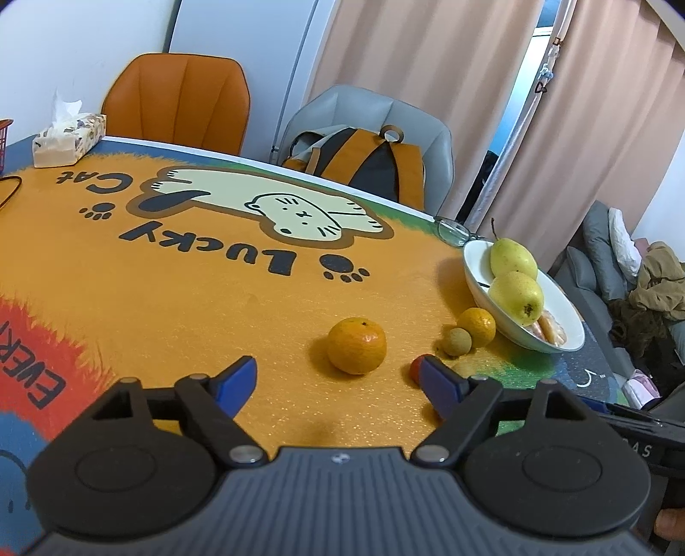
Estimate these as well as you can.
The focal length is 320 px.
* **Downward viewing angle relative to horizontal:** 35°
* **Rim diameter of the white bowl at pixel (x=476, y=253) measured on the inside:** 196 mm
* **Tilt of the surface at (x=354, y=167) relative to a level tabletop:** 36°
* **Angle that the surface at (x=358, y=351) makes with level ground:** 57°
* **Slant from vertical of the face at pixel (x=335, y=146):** 60°
